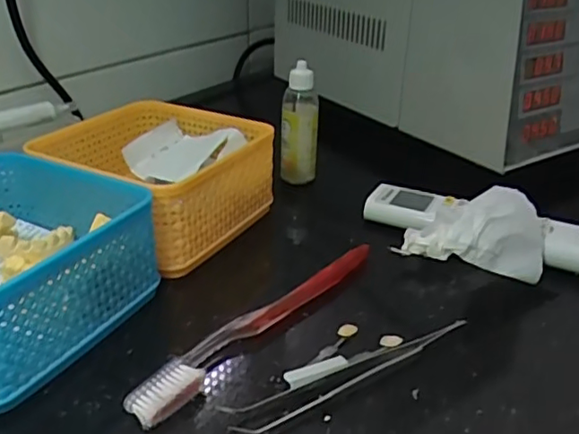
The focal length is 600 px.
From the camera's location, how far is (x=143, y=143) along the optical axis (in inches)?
17.67

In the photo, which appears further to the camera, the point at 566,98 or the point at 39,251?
the point at 566,98

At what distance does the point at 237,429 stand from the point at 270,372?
4.1 cm

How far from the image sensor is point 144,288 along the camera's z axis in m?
0.34

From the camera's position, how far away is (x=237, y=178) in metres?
0.40

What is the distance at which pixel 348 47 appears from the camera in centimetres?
62.0

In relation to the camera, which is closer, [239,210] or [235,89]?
[239,210]

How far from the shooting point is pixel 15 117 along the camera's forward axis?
1.542ft

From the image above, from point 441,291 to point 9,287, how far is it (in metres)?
0.25

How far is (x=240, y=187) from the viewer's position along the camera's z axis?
403 millimetres

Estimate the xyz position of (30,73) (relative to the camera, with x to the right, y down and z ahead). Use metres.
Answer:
(-0.245, -0.135, 0.561)

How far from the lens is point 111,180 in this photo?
1.147 ft

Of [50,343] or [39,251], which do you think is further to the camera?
[39,251]

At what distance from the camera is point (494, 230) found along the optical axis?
0.39 metres

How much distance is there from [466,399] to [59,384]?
197 millimetres

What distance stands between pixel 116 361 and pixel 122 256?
54mm

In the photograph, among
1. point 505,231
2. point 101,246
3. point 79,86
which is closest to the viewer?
point 101,246

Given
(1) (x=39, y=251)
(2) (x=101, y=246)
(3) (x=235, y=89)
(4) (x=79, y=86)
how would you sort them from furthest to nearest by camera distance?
(4) (x=79, y=86) → (3) (x=235, y=89) → (1) (x=39, y=251) → (2) (x=101, y=246)

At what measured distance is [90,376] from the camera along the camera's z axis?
11.56 inches

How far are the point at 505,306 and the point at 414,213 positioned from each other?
0.11m

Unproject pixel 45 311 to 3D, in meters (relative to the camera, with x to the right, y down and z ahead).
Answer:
(-0.113, 0.044, 0.276)

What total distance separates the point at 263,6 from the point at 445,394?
0.59 m

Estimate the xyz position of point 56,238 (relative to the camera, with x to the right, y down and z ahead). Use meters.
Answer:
(-0.143, 0.013, 0.364)
